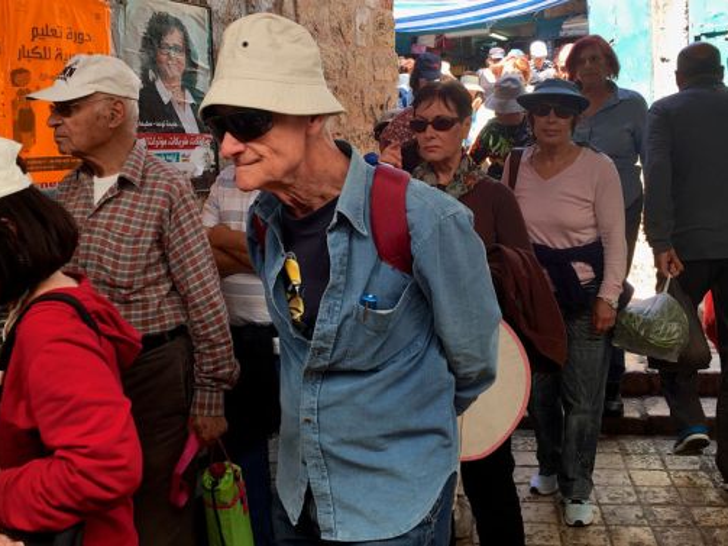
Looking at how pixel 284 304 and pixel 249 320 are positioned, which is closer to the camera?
pixel 284 304

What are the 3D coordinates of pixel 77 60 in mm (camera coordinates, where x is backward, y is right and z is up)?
(-3372, -1008, 749)

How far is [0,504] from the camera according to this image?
2.02 metres

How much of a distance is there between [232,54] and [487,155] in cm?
393

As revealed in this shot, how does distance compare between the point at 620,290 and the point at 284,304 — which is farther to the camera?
the point at 620,290

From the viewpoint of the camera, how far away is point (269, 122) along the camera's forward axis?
213cm

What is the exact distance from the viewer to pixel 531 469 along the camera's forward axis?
17.8 ft

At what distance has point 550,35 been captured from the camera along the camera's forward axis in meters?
19.1

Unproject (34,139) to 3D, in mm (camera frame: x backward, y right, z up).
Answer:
(-3731, -1285, 518)

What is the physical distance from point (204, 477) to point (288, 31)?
164 cm

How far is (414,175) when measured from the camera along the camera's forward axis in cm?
391

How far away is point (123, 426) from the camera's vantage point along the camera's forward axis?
2.08 metres

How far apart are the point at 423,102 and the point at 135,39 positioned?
4.33 feet

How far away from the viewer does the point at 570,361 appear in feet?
14.9

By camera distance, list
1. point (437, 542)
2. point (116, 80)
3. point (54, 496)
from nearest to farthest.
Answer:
point (54, 496)
point (437, 542)
point (116, 80)

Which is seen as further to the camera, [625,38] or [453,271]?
[625,38]

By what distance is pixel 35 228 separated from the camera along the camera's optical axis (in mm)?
2228

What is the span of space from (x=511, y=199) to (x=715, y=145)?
71.6 inches

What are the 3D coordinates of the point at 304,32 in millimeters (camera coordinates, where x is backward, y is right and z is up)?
(-2203, -136, 552)

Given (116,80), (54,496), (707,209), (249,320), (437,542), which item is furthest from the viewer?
(707,209)

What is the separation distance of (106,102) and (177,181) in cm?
39

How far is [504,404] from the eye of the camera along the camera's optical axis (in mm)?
3287

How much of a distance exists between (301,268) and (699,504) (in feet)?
11.2
